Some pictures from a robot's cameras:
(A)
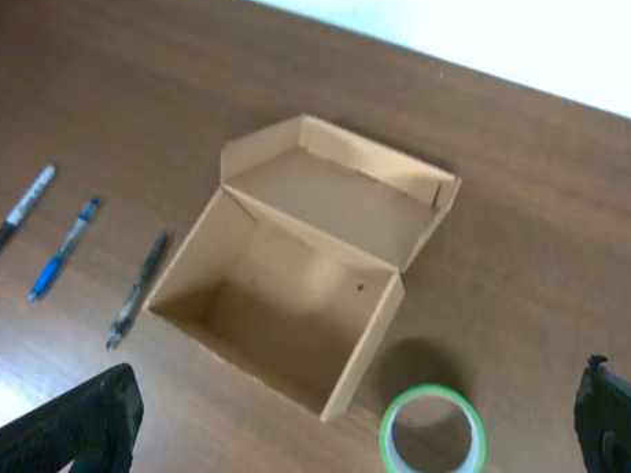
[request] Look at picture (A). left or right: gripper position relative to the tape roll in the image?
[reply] left
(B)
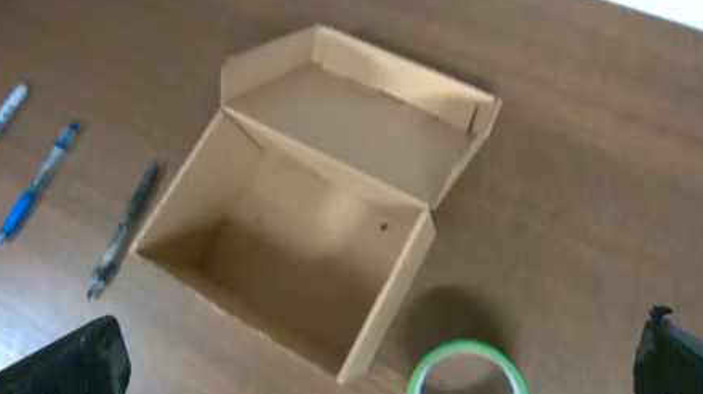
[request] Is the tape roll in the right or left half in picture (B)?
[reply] right
